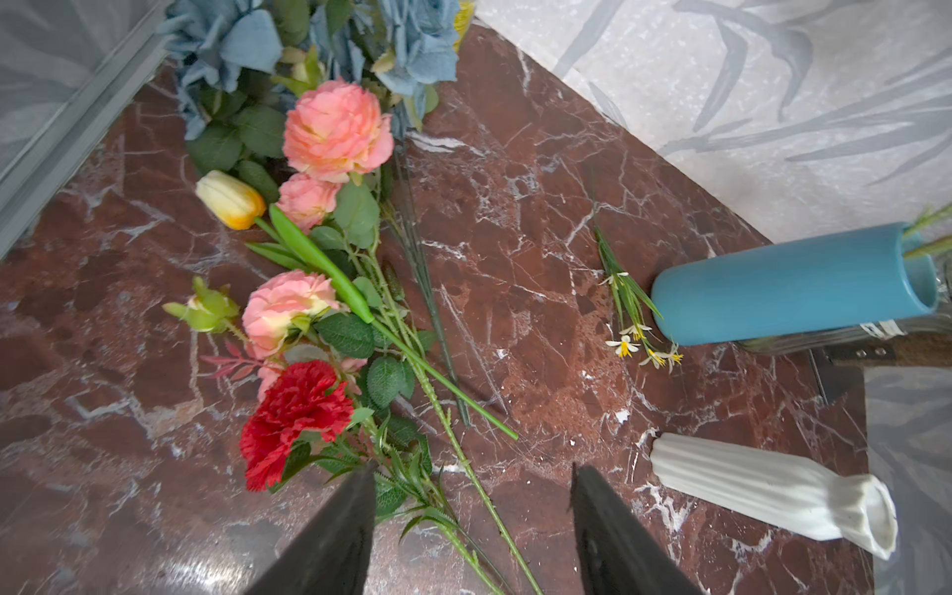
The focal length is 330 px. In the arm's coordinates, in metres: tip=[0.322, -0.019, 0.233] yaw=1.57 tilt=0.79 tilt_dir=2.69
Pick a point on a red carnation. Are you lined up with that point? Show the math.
Red carnation: at (292, 413)
Where the gripper would land if it went straight down: (382, 418)
Error right in the picture ≈ -0.057 m
Error up in the picture ≈ 0.010 m
Picture right, in the arm's axes = (cos(yaw), sin(yaw)) = (cos(1.57), sin(1.57)) = (0.001, 1.000)
Picture up, in the arm's axes = (-sin(yaw), cos(yaw)) = (-1.000, 0.001)
Move = error right · picture right + error up · picture up = -0.057 · (0.001, 1.000) + 0.010 · (-1.000, 0.001) = (-0.010, -0.057) m
Target = tip + move = (0.322, -0.019) + (-0.010, -0.057) = (0.312, -0.076) m
Distance to move = √((-0.010)² + (-0.057)²) = 0.058 m
Lined up (within 0.02 m)? 0.058 ≥ 0.02, so no
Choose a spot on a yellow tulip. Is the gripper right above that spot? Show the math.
Yellow tulip: at (230, 198)
Where the gripper would land if it went straight down: (382, 418)
Error right in the picture ≈ -0.118 m
Error up in the picture ≈ 0.152 m
Picture right, in the arm's axes = (cos(yaw), sin(yaw)) = (cos(1.57), sin(1.57)) = (0.001, 1.000)
Picture up, in the arm's axes = (-sin(yaw), cos(yaw)) = (-1.000, 0.001)
Move = error right · picture right + error up · picture up = -0.118 · (0.001, 1.000) + 0.152 · (-1.000, 0.001) = (-0.152, -0.118) m
Target = tip + move = (0.322, -0.019) + (-0.152, -0.118) = (0.170, -0.137) m
Distance to move = √((-0.152)² + (-0.118)²) = 0.192 m
Lined up (within 0.02 m)? 0.192 ≥ 0.02, so no
